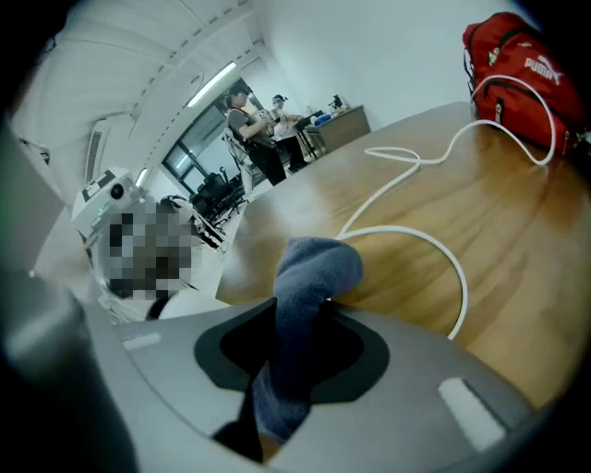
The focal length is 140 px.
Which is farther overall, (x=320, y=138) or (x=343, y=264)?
(x=320, y=138)

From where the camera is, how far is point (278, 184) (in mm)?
453

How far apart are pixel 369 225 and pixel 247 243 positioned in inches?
9.68

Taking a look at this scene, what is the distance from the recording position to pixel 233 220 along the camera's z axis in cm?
316.4

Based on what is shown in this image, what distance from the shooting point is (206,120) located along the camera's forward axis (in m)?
2.825

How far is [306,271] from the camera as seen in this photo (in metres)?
0.092

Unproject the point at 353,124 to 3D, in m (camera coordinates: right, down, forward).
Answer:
(0.536, -1.005, 1.051)

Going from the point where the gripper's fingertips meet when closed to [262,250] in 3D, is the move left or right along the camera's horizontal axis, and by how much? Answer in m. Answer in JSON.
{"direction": "left", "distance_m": 0.053}

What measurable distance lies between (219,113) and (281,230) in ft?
14.903

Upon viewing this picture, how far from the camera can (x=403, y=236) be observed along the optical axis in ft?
0.401

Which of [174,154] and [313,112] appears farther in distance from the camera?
[174,154]

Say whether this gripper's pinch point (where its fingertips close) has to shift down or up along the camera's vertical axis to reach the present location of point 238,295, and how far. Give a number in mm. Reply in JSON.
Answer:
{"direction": "down", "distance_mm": 48}

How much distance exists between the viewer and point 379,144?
0.274m

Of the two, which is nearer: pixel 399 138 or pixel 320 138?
pixel 399 138

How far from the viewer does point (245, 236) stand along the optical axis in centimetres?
33.0

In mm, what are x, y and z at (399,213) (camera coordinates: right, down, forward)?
(122, -22, 141)

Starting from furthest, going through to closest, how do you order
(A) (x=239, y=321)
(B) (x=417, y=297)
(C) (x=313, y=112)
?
(C) (x=313, y=112), (B) (x=417, y=297), (A) (x=239, y=321)

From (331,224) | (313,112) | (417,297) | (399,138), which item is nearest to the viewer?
(417,297)

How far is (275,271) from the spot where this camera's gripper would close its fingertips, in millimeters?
91

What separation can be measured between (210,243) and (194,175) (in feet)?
8.828

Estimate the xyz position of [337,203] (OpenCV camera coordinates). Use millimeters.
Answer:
(67, -46, 216)

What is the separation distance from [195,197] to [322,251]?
423.1 cm

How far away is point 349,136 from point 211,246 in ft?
9.205

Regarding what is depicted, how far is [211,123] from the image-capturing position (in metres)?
2.895

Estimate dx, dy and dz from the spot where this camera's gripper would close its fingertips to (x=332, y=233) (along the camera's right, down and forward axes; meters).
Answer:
(0.057, -0.052, 0.075)

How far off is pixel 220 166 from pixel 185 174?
125.9 cm

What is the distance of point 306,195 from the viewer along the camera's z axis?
0.293m
